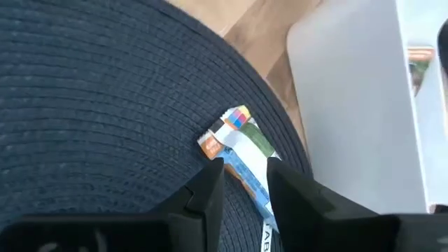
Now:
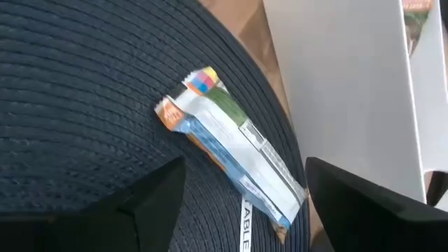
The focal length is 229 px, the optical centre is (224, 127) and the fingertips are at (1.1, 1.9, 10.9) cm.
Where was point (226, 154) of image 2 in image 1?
[257, 183]
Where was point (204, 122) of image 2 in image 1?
[239, 153]
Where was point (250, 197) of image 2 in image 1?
[271, 219]
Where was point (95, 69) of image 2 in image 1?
[151, 106]
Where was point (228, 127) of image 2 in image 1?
[259, 159]
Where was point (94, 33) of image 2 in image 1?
[154, 76]
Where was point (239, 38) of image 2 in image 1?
[266, 79]
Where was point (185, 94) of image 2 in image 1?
[223, 128]
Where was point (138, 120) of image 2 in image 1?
[183, 149]
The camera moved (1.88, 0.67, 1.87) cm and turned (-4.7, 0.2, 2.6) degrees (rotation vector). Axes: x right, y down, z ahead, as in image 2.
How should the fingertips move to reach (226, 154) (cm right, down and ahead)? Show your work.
Match in image 1: (257, 183)
Lens distortion: small
Without the rotation = (257, 183) rotated by (4.7, -0.2, -2.6) degrees = (258, 162)
Parallax in x = 258 − 226 = 32 px
Pixels from centre = 258 − 224 = 34 px
Depth = (focal length × move right − pixels from centre × move ahead) ÷ parallax = (229 × 1.88 − 34 × 1.87) ÷ 32 = (430.52 − 63.58) ÷ 32 = 366.94 ÷ 32 = 11.5 cm
Right of the camera = (x − centre x) × depth ÷ focal length = (226 − 224) × 11.5 ÷ 229 = 0.1 cm
Down from the camera = (y − centre y) × depth ÷ focal length = (154 − 127) × 11.5 ÷ 229 = 1.4 cm
From the fingertips = (right, down, depth) − fingertips = (0.1, 1.4, 11.5) − (1.1, 1.9, 10.9) = (-1.0, -0.5, 0.6) cm
Between the fingers? maybe
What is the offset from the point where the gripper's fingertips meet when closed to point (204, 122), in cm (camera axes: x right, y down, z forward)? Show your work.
Match in image 1: (239, 153)
Lens distortion: small
Without the rotation = (239, 153) rotated by (4.7, -0.2, -2.6) degrees = (239, 133)
Parallax in x = 239 − 204 = 35 px
Pixels from centre = 239 − 224 = 15 px
Depth = (focal length × move right − pixels from centre × move ahead) ÷ parallax = (229 × 1.88 − 15 × 1.87) ÷ 35 = (430.52 − 28.05) ÷ 35 = 402.47 ÷ 35 = 11.5 cm
Right of the camera = (x − centre x) × depth ÷ focal length = (204 − 224) × 11.5 ÷ 229 = -1.0 cm
Down from the camera = (y − centre y) × depth ÷ focal length = (122 − 127) × 11.5 ÷ 229 = -0.3 cm
From the fingertips = (right, down, depth) − fingertips = (-1.0, -0.3, 11.5) − (1.1, 1.9, 10.9) = (-2.1, -2.2, 0.6) cm
Between the fingers? maybe
